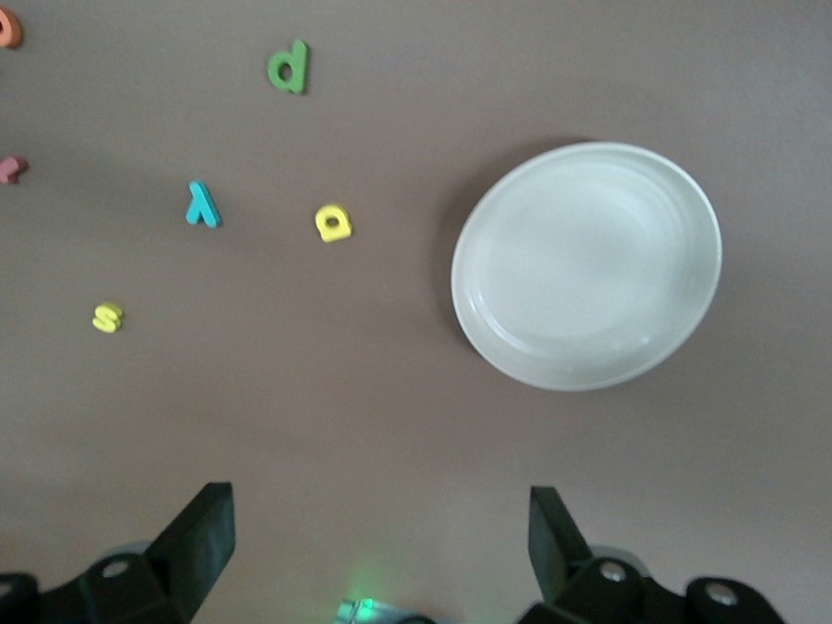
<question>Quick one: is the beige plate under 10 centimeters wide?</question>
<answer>No.</answer>
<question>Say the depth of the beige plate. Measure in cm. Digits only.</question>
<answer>39.4</answer>
